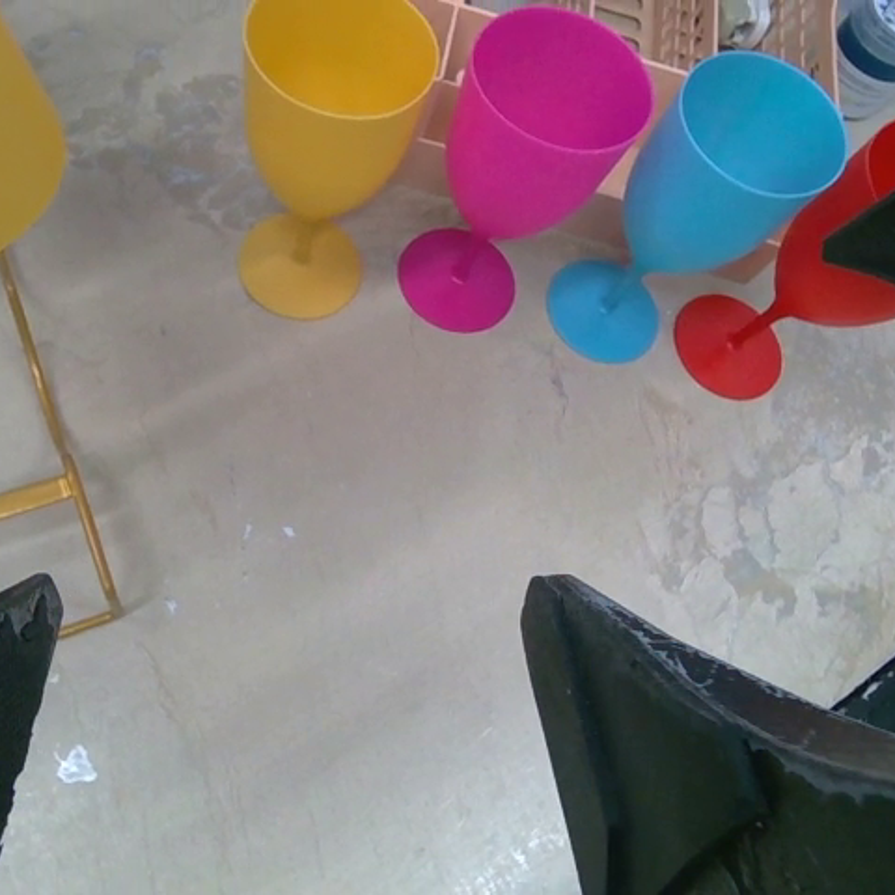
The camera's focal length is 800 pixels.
(1) To check whether a tray fits between them, you run a ruler from the yellow goblet at [340, 55] toward the pink goblet at [554, 97]. Which way in the picture does it point, left or right?
Options: left | right
Solution: right
(2) Scanning the photo from right to left, which object comes up first: the yellow goblet at [340, 55] or the pink goblet at [554, 97]?
Options: the pink goblet | the yellow goblet
Solution: the pink goblet
